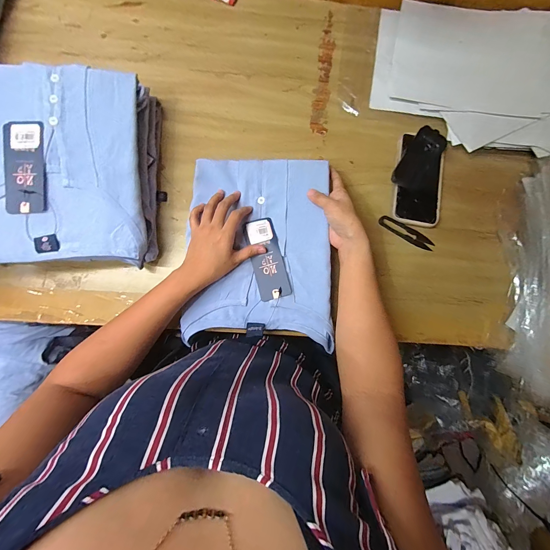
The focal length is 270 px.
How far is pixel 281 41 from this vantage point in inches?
17.99

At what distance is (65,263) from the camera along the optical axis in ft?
1.35

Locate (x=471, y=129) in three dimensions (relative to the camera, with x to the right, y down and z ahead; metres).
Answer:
(0.333, -0.248, 0.429)

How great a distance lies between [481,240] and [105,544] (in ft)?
1.84

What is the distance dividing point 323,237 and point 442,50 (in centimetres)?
42.6

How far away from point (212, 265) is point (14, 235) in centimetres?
25.6

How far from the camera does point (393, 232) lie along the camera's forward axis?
43.8 cm

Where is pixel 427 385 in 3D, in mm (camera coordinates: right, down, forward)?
(405, 286, 724)

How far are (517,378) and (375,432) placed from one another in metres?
0.33

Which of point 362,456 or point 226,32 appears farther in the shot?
point 226,32

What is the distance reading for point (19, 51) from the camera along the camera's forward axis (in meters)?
0.43

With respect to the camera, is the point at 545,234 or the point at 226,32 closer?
the point at 545,234

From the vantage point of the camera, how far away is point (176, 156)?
17.05 inches

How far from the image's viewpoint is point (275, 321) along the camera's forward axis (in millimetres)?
393

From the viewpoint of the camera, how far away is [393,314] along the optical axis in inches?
16.61

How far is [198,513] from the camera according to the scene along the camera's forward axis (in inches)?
7.05

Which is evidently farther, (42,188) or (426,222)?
(426,222)

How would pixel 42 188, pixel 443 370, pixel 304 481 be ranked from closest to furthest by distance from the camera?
pixel 304 481 → pixel 42 188 → pixel 443 370

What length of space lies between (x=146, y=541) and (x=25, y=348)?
18.91 inches

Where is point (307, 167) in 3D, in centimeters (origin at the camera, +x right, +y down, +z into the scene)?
(5.1, -16.5, 39.9)

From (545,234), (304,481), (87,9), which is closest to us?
(304,481)

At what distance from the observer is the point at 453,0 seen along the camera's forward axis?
0.45 meters

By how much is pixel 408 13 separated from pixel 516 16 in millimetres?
193
